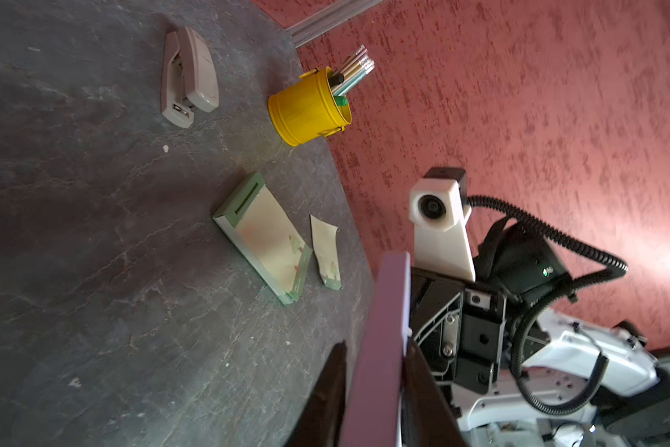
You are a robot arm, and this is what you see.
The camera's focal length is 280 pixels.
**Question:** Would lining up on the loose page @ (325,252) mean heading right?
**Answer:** no

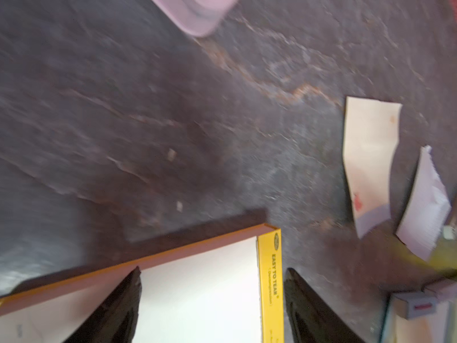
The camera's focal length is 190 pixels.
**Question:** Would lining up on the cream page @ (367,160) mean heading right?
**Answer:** yes

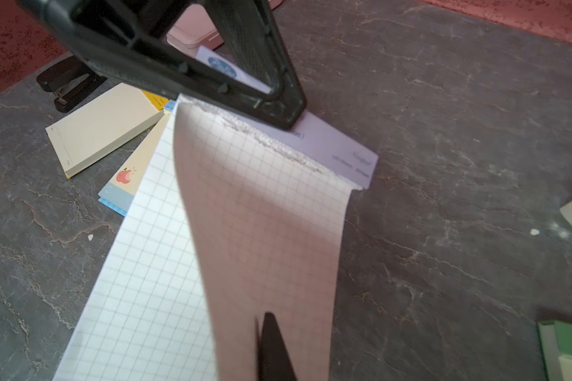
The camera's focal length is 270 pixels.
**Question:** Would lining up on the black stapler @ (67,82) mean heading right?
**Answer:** no

